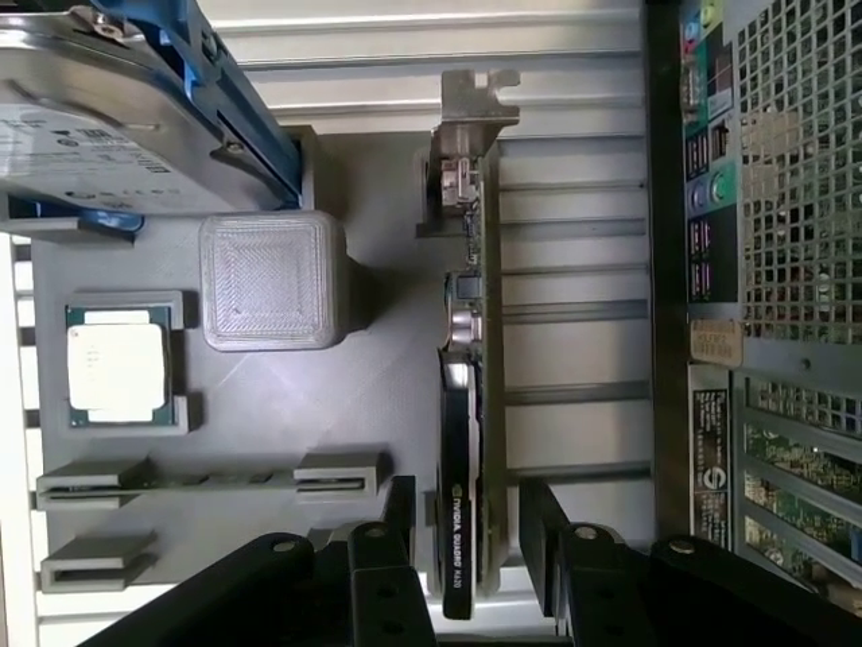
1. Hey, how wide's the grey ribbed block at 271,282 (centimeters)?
About 2.9 cm across.
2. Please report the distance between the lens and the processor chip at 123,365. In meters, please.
The camera is 0.231 m from the processor chip at 123,365.
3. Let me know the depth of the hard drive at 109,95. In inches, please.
I'd say 4.7 in.
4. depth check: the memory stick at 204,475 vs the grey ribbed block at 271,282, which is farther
The farther one is the memory stick.
